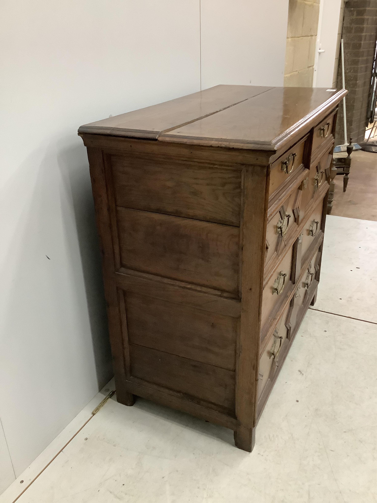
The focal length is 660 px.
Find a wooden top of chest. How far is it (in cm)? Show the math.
Pixel: (227, 117)
Edges: (78, 129), (336, 105)
Apparent span = sqrt((336 - 78)**2 + (129 - 105)**2) = 259 px
Actual span ~ 81.3 cm
Distance = focal length * actual span / apparent span = 660 * 81.3 / 259 = 207.2 cm
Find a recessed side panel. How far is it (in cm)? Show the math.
Pixel: (177, 187)
Edges: (113, 175), (239, 200)
Apparent span = sqrt((239 - 113)**2 + (200 - 175)**2) = 128 px
Actual span ~ 38.4 cm
Distance = focal length * actual span / apparent span = 660 * 38.4 / 128 = 198.0 cm
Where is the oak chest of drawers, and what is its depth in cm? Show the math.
Pixel: (211, 241)
Edges: (189, 412), (234, 85)
Apparent span = sqrt((234 - 189)**2 + (412 - 85)**2) = 330 px
Actual span ~ 104.8 cm
Distance = focal length * actual span / apparent span = 660 * 104.8 / 330 = 209.6 cm
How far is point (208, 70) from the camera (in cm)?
286.0
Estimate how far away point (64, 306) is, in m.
2.21
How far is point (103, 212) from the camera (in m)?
2.10
